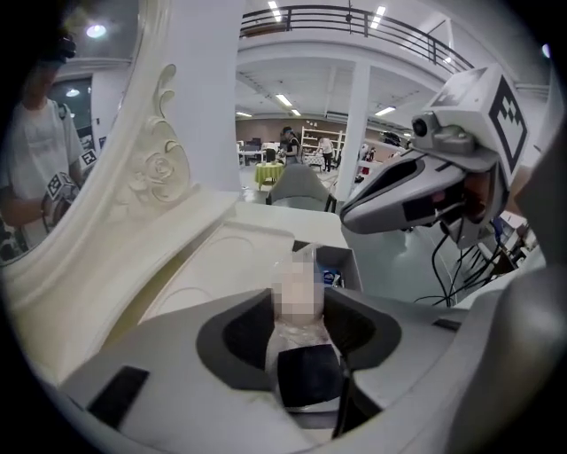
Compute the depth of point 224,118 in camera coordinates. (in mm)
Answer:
It's about 392 mm away.
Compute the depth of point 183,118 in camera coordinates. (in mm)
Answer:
It's about 227 mm away.
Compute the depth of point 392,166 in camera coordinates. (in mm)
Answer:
It's about 107 mm away.
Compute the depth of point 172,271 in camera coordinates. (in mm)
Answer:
It's about 168 mm away.
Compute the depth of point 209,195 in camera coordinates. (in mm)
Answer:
It's about 320 mm away.
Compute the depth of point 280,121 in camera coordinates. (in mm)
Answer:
It's about 3982 mm away.
